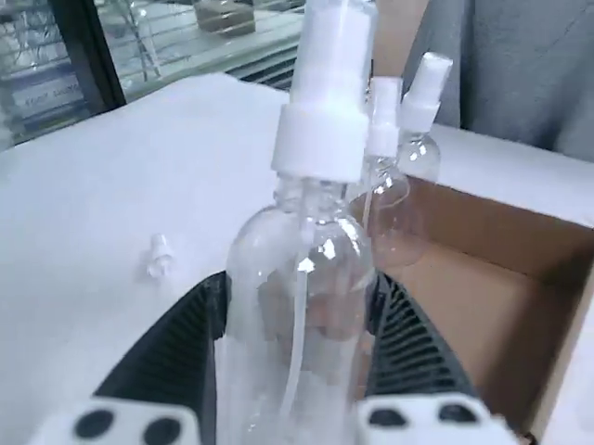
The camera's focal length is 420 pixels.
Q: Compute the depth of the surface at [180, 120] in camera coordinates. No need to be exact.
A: 61 cm
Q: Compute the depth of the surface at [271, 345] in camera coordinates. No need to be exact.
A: 12 cm
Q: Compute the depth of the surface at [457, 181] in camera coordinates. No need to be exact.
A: 42 cm
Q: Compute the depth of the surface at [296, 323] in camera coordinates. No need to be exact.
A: 12 cm
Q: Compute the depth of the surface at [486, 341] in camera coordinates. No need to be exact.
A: 26 cm
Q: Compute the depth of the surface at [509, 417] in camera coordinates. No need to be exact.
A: 22 cm
